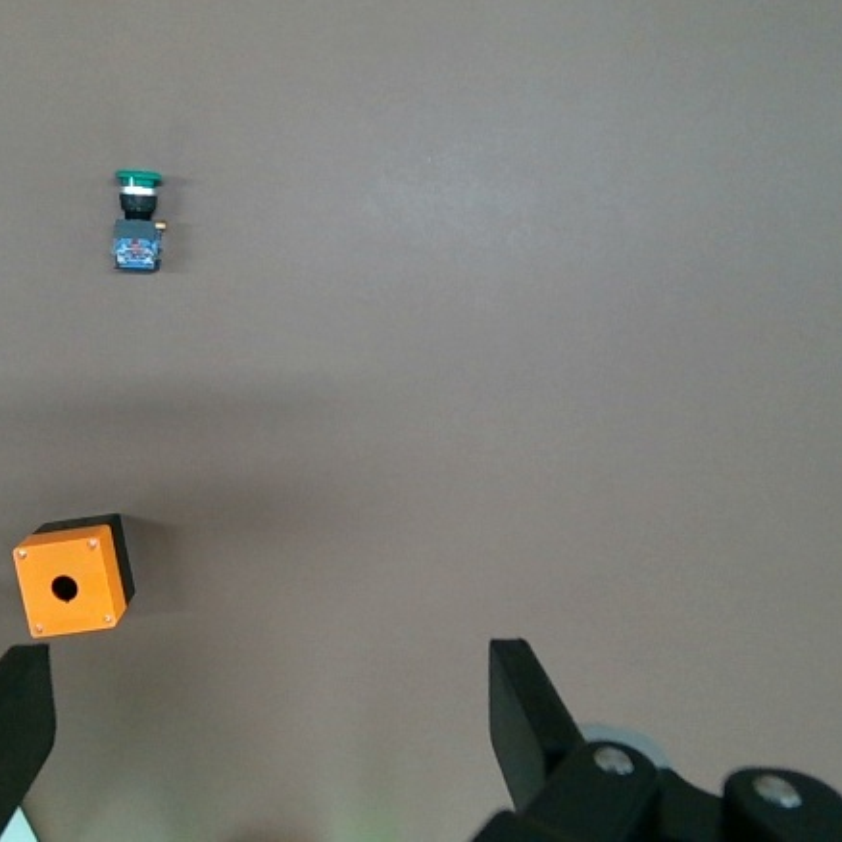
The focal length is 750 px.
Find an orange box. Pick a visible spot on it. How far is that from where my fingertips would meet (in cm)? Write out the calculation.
Where the fingertips would meet: at (270, 654), depth ≈ 16.4 cm
Orange box: at (74, 571), depth ≈ 60.3 cm
Forward = object depth - fingertip depth = 60.3 - 16.4 = 43.9 cm
Right of the fingertips ≈ -18.9 cm
Down from the fingertips ≈ 9.3 cm
Distance = √(forward² + right² + down²) = √(43.9² + (-18.9)² + 9.3²) = 48.7 cm
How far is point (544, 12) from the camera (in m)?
0.588
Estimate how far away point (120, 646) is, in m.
0.676
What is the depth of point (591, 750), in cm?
10.9
